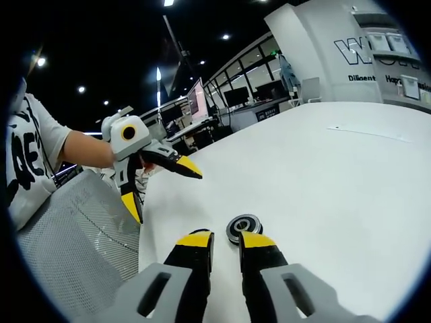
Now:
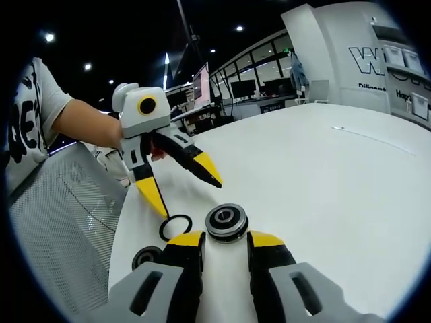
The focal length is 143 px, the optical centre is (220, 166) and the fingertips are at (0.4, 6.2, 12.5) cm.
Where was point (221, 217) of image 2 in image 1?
[239, 226]
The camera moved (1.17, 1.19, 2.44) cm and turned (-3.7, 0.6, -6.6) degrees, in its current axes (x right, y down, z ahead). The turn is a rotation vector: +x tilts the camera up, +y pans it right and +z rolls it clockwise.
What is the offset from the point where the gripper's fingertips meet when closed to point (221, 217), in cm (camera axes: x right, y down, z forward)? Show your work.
In image 1: (239, 226)
Lens distortion: small
Corrected for the turn = (239, 226) rotated by (3.7, -0.6, 6.6) degrees = (231, 217)
Disparity in x = 231 - 221 = 10 px
Pixels from centre = 231 - 220 = 11 px
Depth = (focal length × move right - pixels from centre × move ahead) / disparity = (143 × 1.17 - 11 × 2.44) / 10 = (167.31 - 26.84) / 10 = 140.47 / 10 = 14.0 cm
Right of the camera ≈ 0.1 cm
Down from the camera ≈ 5.2 cm
From the fingertips = (right, down, depth) - fingertips = (0.1, 5.2, 14.0) - (0.4, 6.2, 12.5) = (-0.3, -1.0, 1.5) cm
Between the fingers? maybe
